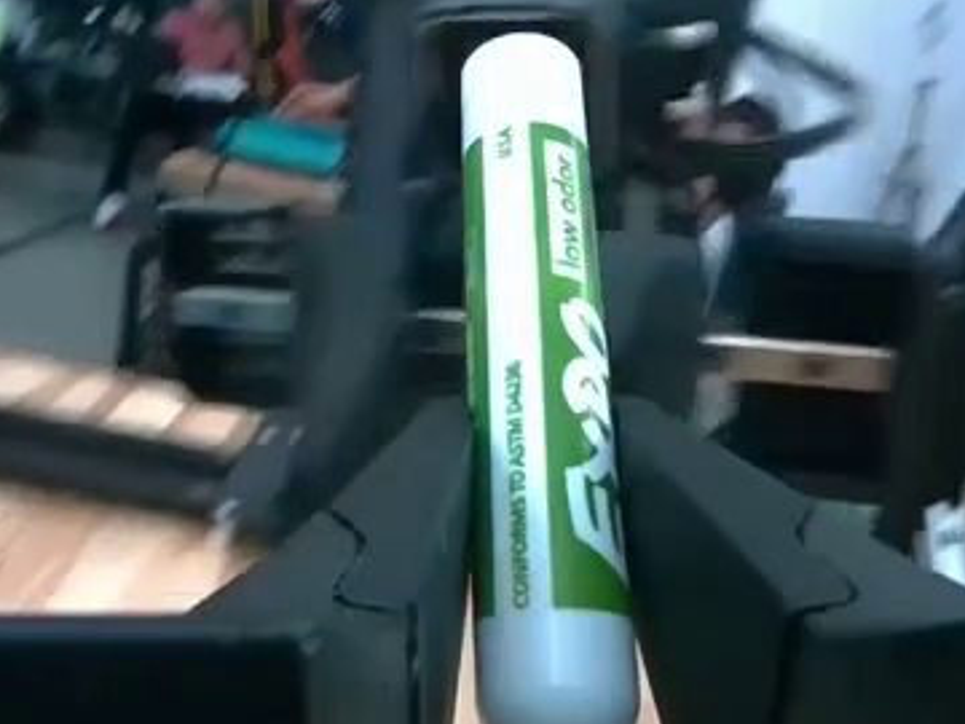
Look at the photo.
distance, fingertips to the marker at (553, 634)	2.9 centimetres
